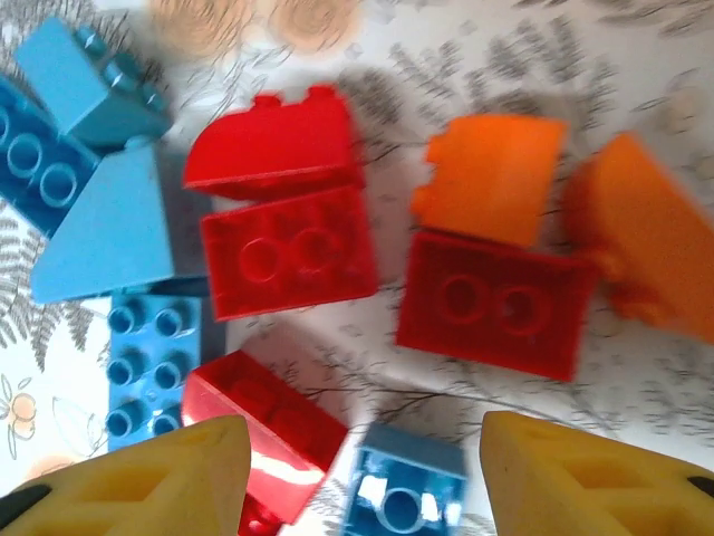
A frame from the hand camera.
Is the gap between the camera and the small blue lego near (x=402, y=496) smaller than 70 mm?
Nope
Is the gap between the camera and point (x=418, y=347) smaller than 81 mm?
Nope
Is the gap between the camera and point (x=662, y=488) smaller than 100 mm?
Yep
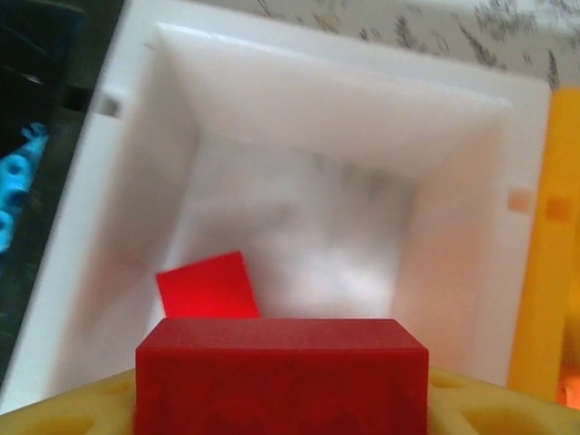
Is the gap between the camera and point (x=281, y=421) smaller than 100 mm?
Yep
Is the gap between the camera and the white bin near (x=469, y=231) smaller than 300 mm?
Yep
Is the gap between the camera and the red brick near (x=281, y=397) smaller than 30 mm?
Nope
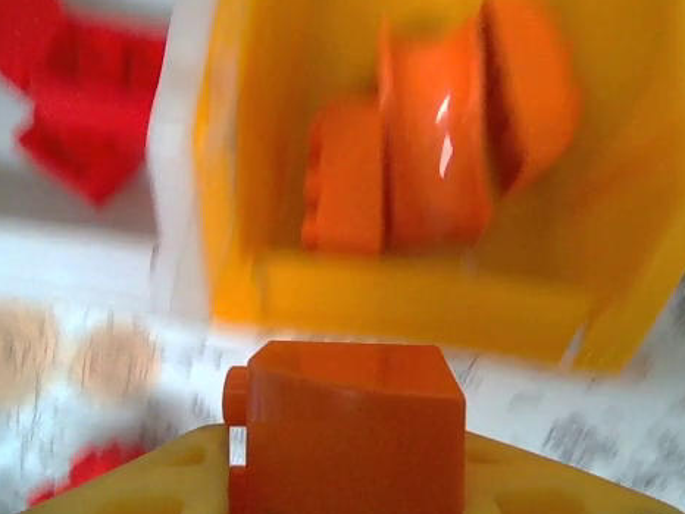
Is the gap between the camera and point (x=616, y=300) smaller than 70 mm?
Nope
Is the gap between the camera and the orange lego near (x=356, y=476) smaller than 30 mm?
Nope
Is the gap between the camera and point (x=387, y=266) smaller than 300 mm?
Yep
